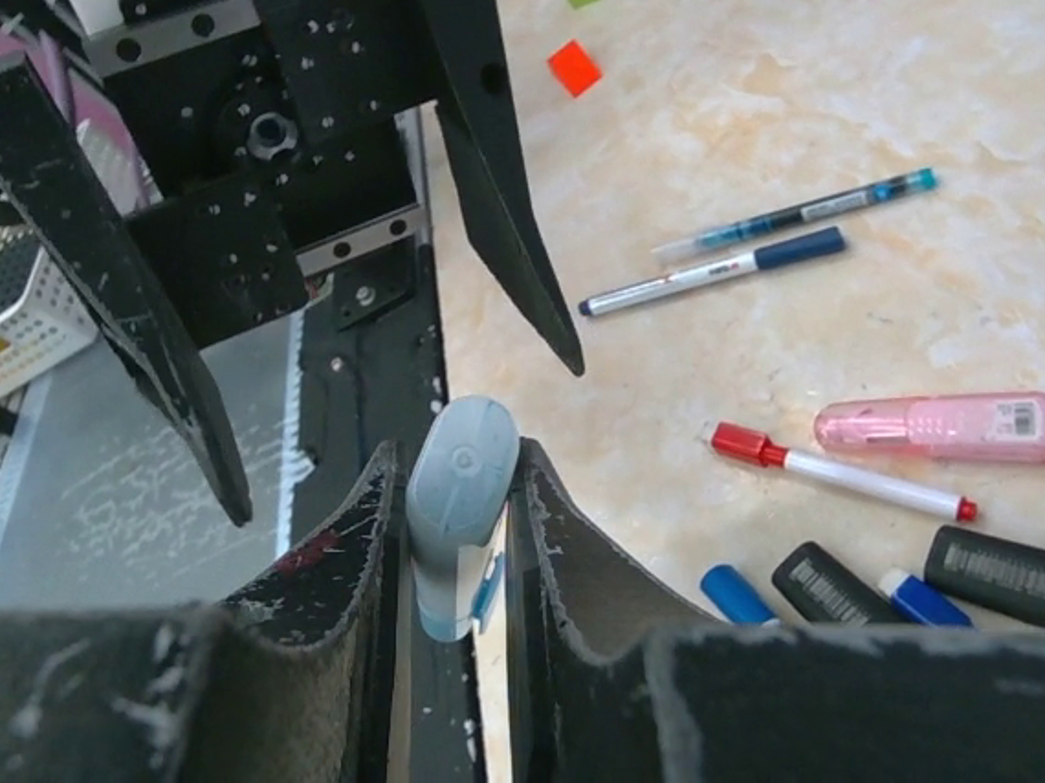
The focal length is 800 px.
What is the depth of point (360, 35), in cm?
21.6
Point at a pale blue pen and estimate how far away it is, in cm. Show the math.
Pixel: (917, 182)
Edges: (654, 256), (933, 176)
Size in the image = sqrt((933 - 654)**2 + (256 - 176)**2) = 290 px
Real size ~ 13.9 cm
Depth = focal length * real size / size in the image = 800 * 13.9 / 290 = 38.3 cm
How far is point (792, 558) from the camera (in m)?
0.311
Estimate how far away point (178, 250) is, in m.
0.229
